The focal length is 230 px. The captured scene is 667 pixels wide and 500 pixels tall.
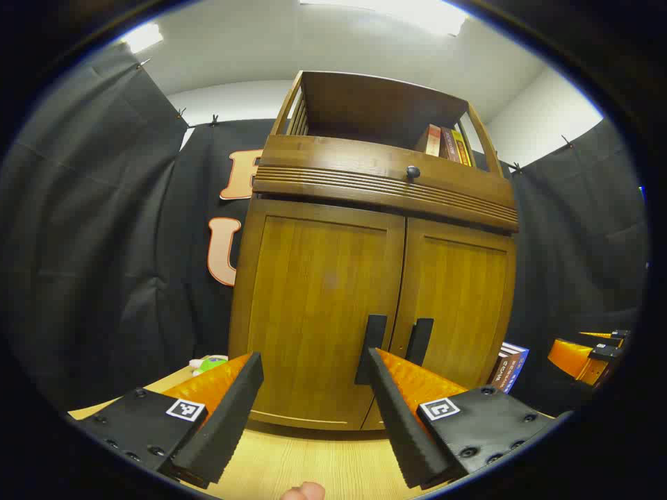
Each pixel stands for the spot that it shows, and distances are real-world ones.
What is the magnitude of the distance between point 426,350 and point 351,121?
938 mm

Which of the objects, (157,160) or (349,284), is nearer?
(349,284)

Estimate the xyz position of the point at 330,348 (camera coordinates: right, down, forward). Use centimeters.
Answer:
(-0.2, 19.0, 34.2)

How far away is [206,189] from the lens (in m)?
0.935

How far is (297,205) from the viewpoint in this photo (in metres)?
0.380

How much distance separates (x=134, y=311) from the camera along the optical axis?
608mm

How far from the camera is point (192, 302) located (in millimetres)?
887

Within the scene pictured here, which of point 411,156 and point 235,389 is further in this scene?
point 411,156

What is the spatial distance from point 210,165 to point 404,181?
1.025m

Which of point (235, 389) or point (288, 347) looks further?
point (288, 347)

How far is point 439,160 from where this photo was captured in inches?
15.65

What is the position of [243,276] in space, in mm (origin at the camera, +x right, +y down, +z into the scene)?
(-149, 51, 346)

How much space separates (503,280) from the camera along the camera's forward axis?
14.57 inches

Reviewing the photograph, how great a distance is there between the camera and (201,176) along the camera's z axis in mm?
950

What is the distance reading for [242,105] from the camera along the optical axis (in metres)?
1.089

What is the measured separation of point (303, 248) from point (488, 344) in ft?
1.450

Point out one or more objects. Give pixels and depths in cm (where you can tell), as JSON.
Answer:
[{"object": "small green toy", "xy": [210, 363]}, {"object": "small dark knob", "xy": [413, 171], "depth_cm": 36.7}, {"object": "brown wooden shoe cabinet", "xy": [369, 278], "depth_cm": 36.5}]

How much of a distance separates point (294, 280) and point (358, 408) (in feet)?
1.043
